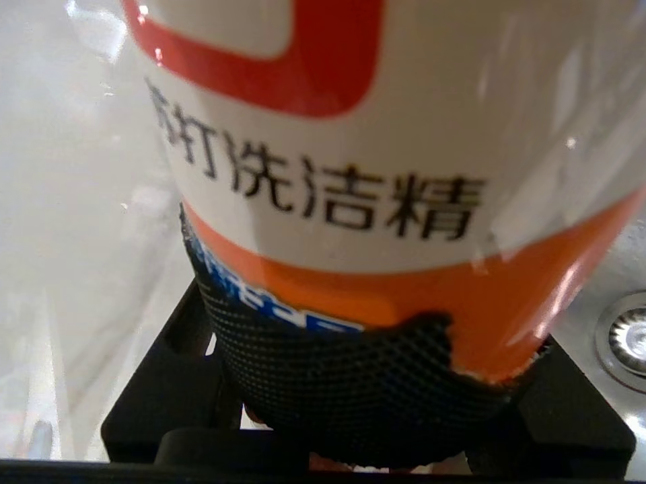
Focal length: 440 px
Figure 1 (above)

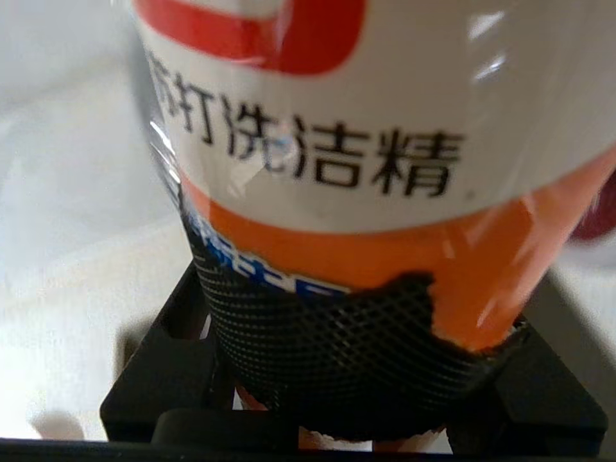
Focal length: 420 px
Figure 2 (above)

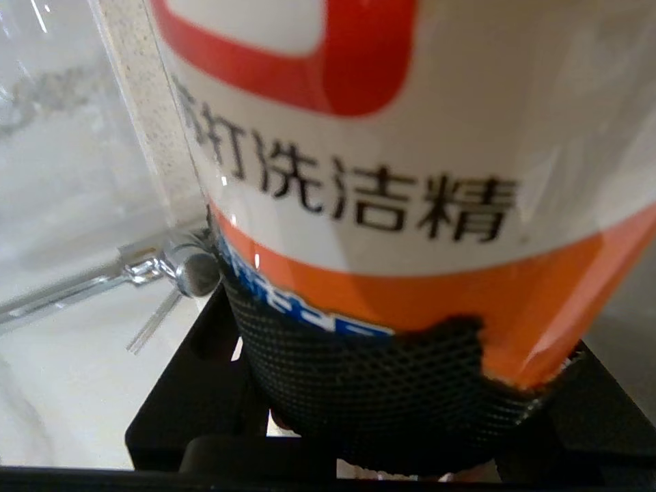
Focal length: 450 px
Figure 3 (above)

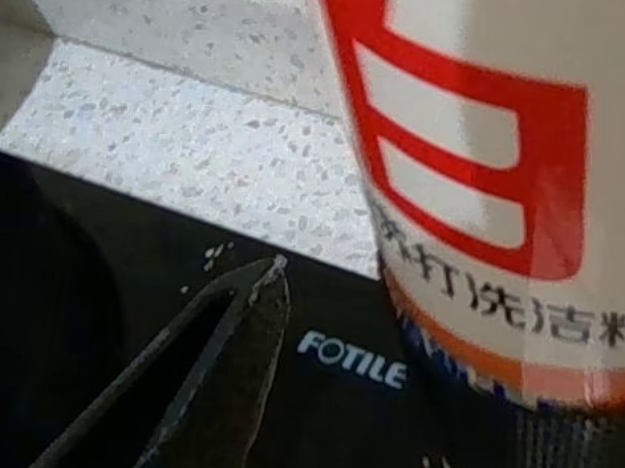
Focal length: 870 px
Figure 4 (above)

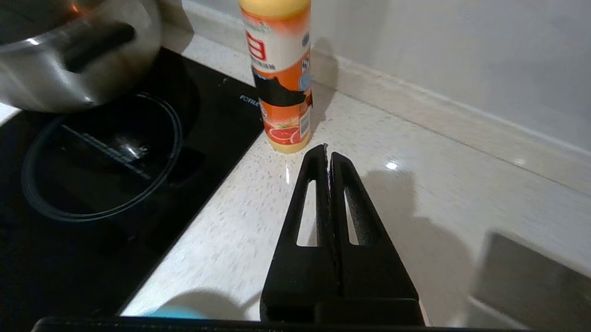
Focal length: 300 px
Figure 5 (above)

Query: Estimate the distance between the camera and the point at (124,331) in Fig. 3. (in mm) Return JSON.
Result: {"estimate_mm": 512}
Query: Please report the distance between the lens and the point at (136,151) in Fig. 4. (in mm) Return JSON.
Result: {"estimate_mm": 306}
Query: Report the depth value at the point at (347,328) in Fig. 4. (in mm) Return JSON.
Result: {"estimate_mm": 233}
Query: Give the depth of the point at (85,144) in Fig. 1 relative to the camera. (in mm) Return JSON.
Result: {"estimate_mm": 339}
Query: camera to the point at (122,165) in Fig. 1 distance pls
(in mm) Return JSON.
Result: {"estimate_mm": 356}
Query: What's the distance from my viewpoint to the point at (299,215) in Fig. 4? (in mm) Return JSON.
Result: {"estimate_mm": 270}
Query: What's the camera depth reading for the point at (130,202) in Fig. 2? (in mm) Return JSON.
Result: {"estimate_mm": 515}
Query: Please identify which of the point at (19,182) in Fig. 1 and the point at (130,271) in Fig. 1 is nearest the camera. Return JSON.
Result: {"estimate": "point at (19,182) in Fig. 1"}
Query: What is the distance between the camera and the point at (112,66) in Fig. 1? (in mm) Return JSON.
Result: {"estimate_mm": 327}
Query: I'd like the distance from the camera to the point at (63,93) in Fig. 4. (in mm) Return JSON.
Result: {"estimate_mm": 332}
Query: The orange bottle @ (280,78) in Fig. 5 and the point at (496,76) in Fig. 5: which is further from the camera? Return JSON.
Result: {"estimate": "point at (496,76) in Fig. 5"}
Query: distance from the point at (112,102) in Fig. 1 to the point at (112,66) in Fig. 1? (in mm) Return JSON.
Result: {"estimate_mm": 26}
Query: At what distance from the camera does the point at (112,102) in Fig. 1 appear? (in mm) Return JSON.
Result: {"estimate_mm": 335}
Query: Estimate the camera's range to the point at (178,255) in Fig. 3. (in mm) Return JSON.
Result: {"estimate_mm": 394}
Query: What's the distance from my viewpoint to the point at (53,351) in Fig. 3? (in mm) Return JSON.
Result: {"estimate_mm": 478}
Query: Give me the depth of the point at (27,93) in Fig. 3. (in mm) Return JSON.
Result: {"estimate_mm": 383}
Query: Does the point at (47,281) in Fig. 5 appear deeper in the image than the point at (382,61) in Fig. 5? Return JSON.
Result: {"estimate": false}
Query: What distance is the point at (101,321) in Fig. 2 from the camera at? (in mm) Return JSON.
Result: {"estimate_mm": 571}
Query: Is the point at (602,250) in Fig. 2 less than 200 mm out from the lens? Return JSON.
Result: {"estimate": false}
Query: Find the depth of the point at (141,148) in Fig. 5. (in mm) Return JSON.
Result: {"estimate_mm": 370}
